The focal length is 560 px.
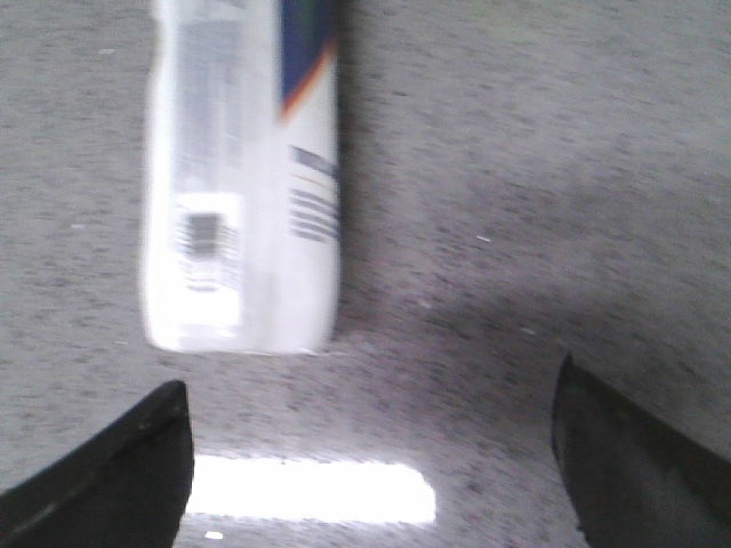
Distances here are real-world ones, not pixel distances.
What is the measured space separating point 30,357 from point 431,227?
203 mm

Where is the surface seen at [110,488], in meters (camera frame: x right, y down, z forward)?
(-0.036, 0.032, 0.081)

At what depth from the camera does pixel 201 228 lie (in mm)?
197

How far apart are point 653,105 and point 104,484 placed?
0.874 ft

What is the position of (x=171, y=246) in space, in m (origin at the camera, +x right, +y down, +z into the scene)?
(-0.067, -0.005, 0.199)

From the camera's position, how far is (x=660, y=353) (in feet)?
0.779

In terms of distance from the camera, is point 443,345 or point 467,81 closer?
point 443,345

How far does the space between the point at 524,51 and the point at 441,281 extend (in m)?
0.118

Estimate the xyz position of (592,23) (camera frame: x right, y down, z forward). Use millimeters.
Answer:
(110, -113, 270)

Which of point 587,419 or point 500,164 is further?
point 500,164

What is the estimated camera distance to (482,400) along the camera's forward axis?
24.3cm

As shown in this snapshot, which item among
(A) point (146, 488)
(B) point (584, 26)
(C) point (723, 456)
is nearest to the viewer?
(A) point (146, 488)

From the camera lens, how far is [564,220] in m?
0.253

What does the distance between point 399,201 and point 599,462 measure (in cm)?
18.2

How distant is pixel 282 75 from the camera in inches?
8.37

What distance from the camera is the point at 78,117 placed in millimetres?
297

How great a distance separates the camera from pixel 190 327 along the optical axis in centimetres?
19.8

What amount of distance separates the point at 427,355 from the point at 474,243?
5.5 cm

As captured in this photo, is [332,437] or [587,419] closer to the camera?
[587,419]

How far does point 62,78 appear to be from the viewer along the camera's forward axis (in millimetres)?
302

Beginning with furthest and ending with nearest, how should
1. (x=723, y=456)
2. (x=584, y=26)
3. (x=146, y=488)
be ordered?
(x=584, y=26) > (x=723, y=456) > (x=146, y=488)

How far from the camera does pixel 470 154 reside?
0.265 m

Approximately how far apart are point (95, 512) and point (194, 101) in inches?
6.36
